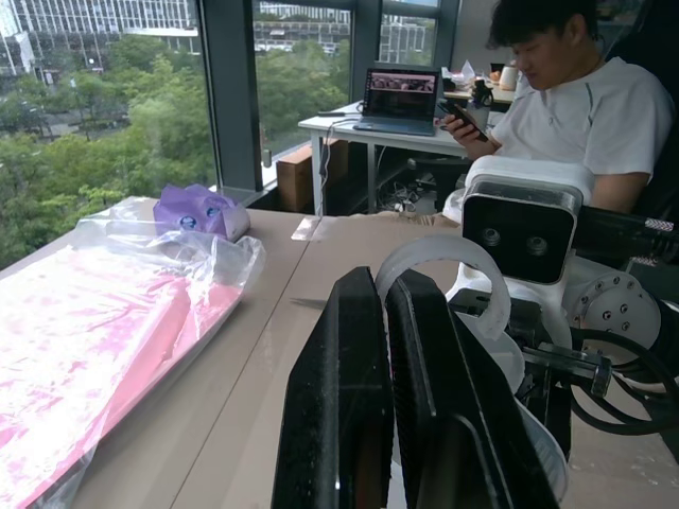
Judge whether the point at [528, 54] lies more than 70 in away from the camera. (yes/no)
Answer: No
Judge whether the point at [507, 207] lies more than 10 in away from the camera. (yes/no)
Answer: No
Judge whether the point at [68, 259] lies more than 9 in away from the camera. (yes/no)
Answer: Yes
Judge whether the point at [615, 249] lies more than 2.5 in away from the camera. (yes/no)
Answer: Yes
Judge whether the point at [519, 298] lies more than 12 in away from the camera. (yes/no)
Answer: No
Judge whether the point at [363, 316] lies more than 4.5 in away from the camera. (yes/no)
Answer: No
